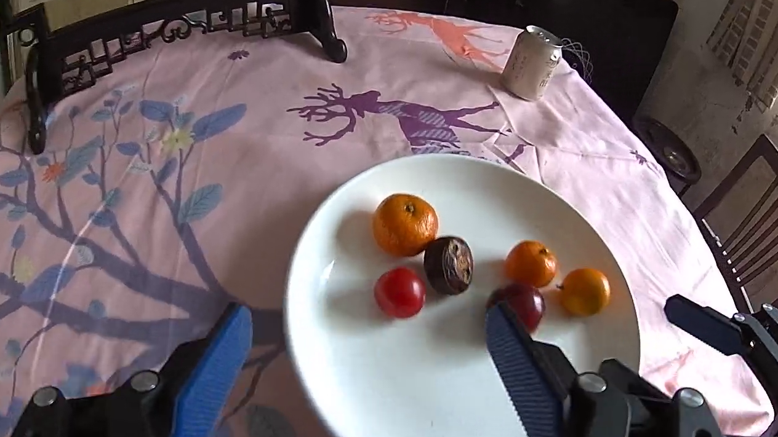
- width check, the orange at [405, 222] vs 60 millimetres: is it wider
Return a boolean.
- false
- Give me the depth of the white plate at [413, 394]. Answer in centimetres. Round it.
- Somewhere near 20 centimetres.
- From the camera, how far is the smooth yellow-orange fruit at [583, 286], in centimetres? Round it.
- The smooth yellow-orange fruit at [583, 286] sits about 24 centimetres away.
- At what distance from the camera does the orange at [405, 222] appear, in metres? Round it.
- It's about 0.24 metres away.
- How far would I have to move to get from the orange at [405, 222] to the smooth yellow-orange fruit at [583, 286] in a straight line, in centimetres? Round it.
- 14 centimetres
